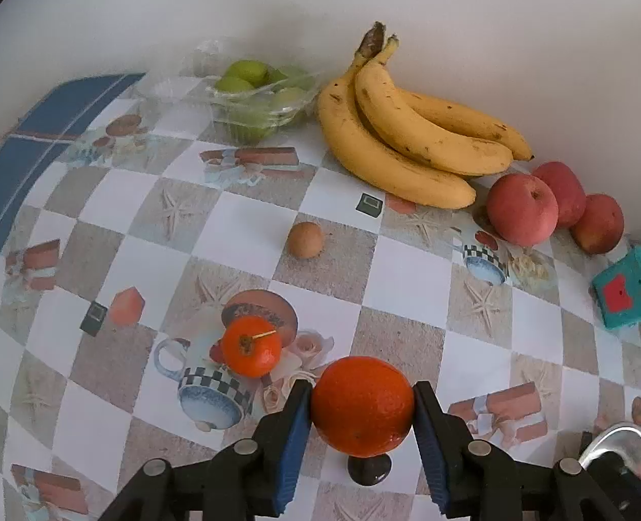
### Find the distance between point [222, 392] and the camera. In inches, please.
7.2 inches

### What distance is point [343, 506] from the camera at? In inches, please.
6.0 inches

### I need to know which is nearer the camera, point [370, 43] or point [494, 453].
point [494, 453]

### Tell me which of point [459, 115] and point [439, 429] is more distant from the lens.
point [459, 115]

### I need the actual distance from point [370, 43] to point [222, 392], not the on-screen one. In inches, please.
12.1 inches

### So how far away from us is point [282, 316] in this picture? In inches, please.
8.3 inches

